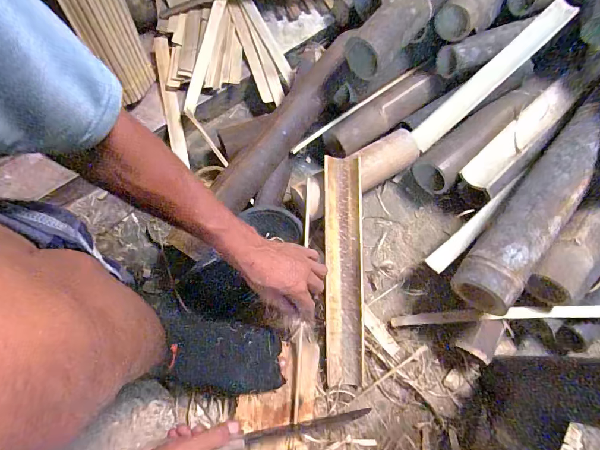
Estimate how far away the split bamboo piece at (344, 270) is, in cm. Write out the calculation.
Endpoints: (344, 158), (344, 386)
Physical size ≈ 37.6 cm
Apparent size = 386 − 158 = 228 px
Focal length ≈ 340 px
Depth = focal length × physical size ÷ apparent size = 340 × 37.6 ÷ 228 = 56.1 cm
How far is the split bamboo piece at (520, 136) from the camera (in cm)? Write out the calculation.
Endpoints: (472, 187), (575, 84)
Physical size ≈ 26.4 cm
Apparent size = √((575 − 472)² + (187 − 84)²) = 146 px
Depth = focal length × physical size ÷ apparent size = 340 × 26.4 ÷ 146 = 61.5 cm
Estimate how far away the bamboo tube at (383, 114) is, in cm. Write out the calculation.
Endpoints: (327, 152), (441, 77)
Physical size ≈ 25.9 cm
Apparent size = √((441 − 327)² + (152 − 77)²) = 136 px
Depth = focal length × physical size ÷ apparent size = 340 × 25.9 ÷ 136 = 64.8 cm
